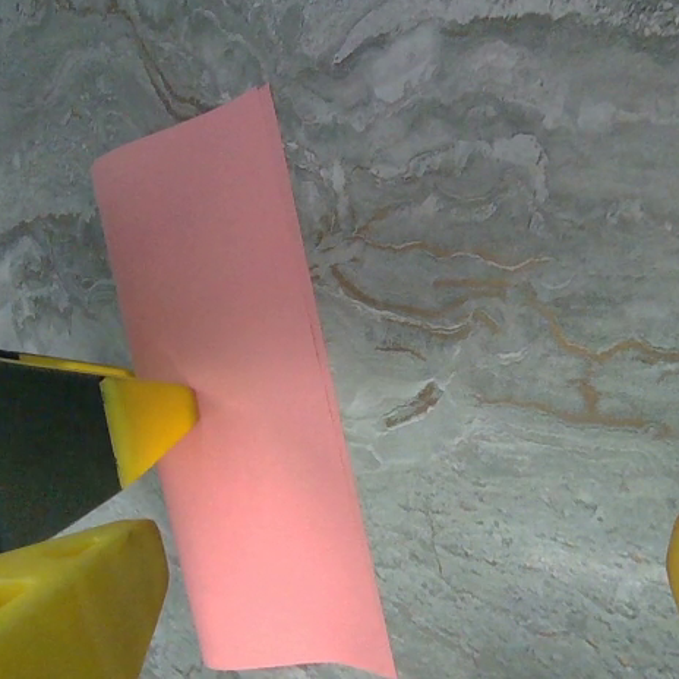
How far must you still advance to be level with the pink-red paper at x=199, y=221?
Approx. 14.0 centimeters

In tool terms, how much left/right and up/down until the tool tip points at the pink-red paper?
7.9 centimeters left, then 1.7 centimeters up

